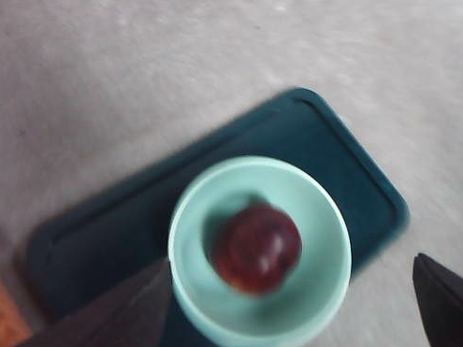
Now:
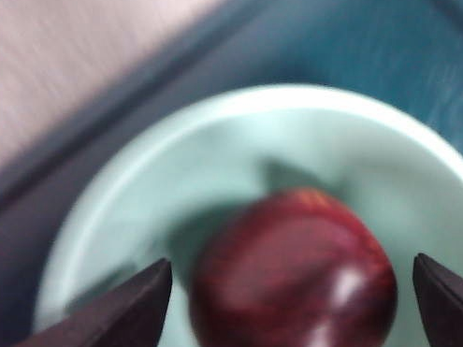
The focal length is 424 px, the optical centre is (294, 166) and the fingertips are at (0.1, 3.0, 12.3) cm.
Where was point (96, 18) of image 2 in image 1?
[171, 122]
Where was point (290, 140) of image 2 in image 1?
[264, 183]
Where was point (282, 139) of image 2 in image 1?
[261, 182]
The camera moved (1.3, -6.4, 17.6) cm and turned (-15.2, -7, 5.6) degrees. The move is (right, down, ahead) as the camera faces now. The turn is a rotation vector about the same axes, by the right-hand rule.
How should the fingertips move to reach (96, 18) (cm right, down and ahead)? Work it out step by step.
In image 1: (171, 122)
Lens distortion: small
Corrected for the turn = (171, 122) rotated by (15.2, 7, -5.6) degrees = (211, 16)
Shift in x = 211 − 96 = 115 px
Pixels from centre = 211 − 294 = -83 px
Depth = (focal length × move right − pixels from centre × move ahead) ÷ shift = (424 × 1.3 − (-83) × 17.6) ÷ 115 = (551.2 − (-1460.8)) ÷ 115 = 2012 ÷ 115 = 17.5 cm
Right of the camera = (x − centre x) × depth ÷ focal length = (96 − 294) × 17.5 ÷ 424 = -8.2 cm
Down from the camera = (y − centre y) × depth ÷ focal length = (18 − 166) × 17.5 ÷ 424 = -6.1 cm
From the fingertips = (right, down, depth) − fingertips = (-8.2, -6.1, 17.5) − (0.1, 3.0, 12.3) = (-8.3, -9.1, 5.2) cm
Would the fingertips close on that exact spot? no
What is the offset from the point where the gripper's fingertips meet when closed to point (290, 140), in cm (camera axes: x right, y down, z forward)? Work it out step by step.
In image 1: (264, 183)
Lens distortion: small
Corrected for the turn = (264, 183) rotated by (15.2, 7, -5.6) degrees = (312, 69)
Shift in y = 69 − 140 = -71 px
Pixels from centre = 69 − 166 = -97 px
Depth = (focal length × move down − pixels from centre × move ahead) ÷ shift = (424 × (-6.4) − (-97) × 17.6) ÷ (-71) = (-2713.6 − (-1707.2)) ÷ (-71) = -1006.4 ÷ (-71) = 14.2 cm
Right of the camera = (x − centre x) × depth ÷ focal length = (290 − 294) × 14.2 ÷ 424 = -0.1 cm
Down from the camera = (y − centre y) × depth ÷ focal length = (140 − 166) × 14.2 ÷ 424 = -0.9 cm
From the fingertips = (right, down, depth) − fingertips = (-0.1, -0.9, 14.2) − (0.1, 3.0, 12.3) = (-0.2, -3.9, 1.9) cm
Would the fingertips close on that exact spot? no
